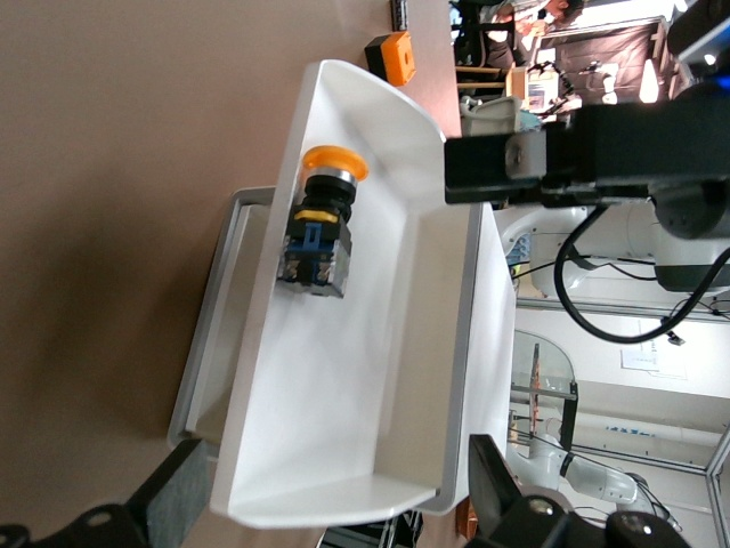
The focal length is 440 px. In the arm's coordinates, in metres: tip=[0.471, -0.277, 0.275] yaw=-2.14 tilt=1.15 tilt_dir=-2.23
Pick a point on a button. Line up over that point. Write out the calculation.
Button: at (318, 223)
Where the gripper would land: left of the picture
Offset right in the picture ≈ 0.093 m
Offset up in the picture ≈ 0.079 m
Picture right, in the arm's axes = (cos(yaw), sin(yaw)) = (cos(-2.14), sin(-2.14)) = (-0.539, -0.842)
Picture up, in the arm's axes = (-sin(yaw), cos(yaw)) = (0.842, -0.539)
Move = offset right · picture right + offset up · picture up = 0.093 · (-0.539, -0.842) + 0.079 · (0.842, -0.539) = (0.016, -0.121) m
New position = tip + move = (0.471, -0.277) + (0.016, -0.121) = (0.487, -0.398) m
Distance to move = √(0.016² + (-0.121)²) = 0.122 m
Lined up to begin with (within 0.02 m)? 0.122 ≥ 0.02, so no
